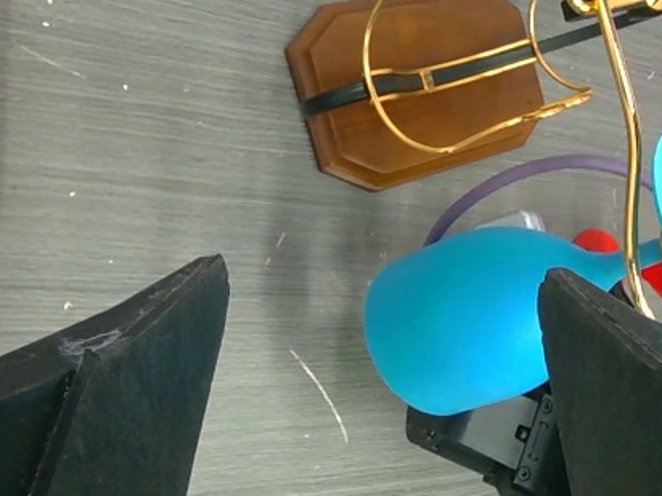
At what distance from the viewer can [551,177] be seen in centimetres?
53.1

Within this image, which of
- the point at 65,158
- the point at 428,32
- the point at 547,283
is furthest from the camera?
the point at 428,32

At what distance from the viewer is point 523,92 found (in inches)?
19.79

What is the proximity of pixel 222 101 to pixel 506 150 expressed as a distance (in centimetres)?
23.2

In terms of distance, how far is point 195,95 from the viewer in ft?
1.352

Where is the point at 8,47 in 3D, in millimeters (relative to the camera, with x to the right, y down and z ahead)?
(-185, -116, 371)

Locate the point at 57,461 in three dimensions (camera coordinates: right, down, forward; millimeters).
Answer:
(-32, 25, 79)

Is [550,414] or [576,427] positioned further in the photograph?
[550,414]

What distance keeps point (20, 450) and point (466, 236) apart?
0.807 ft

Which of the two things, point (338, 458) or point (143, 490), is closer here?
point (143, 490)

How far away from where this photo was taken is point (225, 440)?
0.419 meters

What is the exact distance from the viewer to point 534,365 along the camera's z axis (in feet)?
0.875

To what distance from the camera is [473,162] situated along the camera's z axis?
498mm

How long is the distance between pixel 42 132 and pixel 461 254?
10.09 inches

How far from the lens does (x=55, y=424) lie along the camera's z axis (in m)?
0.078

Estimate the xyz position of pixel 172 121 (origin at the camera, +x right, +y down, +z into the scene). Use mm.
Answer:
(-100, -81, 407)

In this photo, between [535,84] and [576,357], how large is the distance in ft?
1.453

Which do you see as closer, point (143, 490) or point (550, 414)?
point (143, 490)

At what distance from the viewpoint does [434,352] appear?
283 mm

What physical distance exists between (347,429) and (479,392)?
0.626 feet

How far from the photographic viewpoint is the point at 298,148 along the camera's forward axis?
44.0cm

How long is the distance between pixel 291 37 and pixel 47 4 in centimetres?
15.3

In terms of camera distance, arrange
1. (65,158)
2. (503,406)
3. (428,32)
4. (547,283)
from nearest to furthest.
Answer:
(547,283) → (503,406) → (65,158) → (428,32)
